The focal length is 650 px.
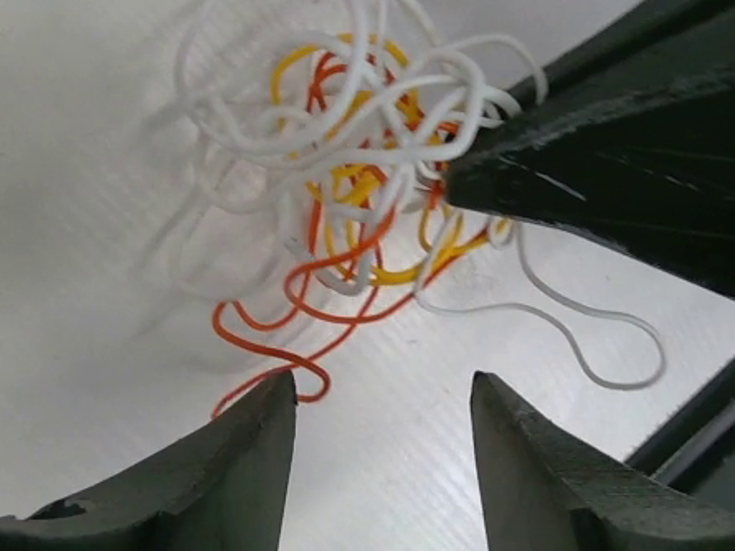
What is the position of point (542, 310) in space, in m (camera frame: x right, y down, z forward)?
(0.062, 0.013, 0.227)

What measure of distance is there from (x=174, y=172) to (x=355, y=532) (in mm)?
132

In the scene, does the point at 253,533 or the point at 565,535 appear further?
the point at 253,533

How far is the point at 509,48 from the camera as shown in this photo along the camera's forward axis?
20.3cm

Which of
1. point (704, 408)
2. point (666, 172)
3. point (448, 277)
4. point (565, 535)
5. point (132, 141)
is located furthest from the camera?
point (704, 408)

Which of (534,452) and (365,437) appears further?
(365,437)

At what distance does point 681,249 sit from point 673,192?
15 mm

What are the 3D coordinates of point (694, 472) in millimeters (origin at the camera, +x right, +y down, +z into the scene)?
(142, 85, 270)

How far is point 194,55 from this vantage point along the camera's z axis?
17.5 centimetres

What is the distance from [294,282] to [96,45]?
8.1 cm

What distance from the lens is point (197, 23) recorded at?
17.1 cm

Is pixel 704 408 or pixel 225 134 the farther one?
pixel 704 408

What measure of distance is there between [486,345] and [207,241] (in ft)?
0.327

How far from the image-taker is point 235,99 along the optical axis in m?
0.180

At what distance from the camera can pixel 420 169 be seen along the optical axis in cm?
13.8

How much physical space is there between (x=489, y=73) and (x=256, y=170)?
0.078 metres

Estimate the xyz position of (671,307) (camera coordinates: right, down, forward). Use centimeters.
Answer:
(11.8, 1.2, 24.7)

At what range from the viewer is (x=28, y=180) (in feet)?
0.549

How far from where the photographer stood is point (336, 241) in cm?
19.2

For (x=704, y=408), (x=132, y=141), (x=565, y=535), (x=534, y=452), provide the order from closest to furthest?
(x=565, y=535) → (x=534, y=452) → (x=132, y=141) → (x=704, y=408)

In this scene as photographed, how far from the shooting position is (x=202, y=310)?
0.616ft

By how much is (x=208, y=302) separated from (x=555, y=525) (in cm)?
13.4

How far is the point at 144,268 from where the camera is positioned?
18.1cm
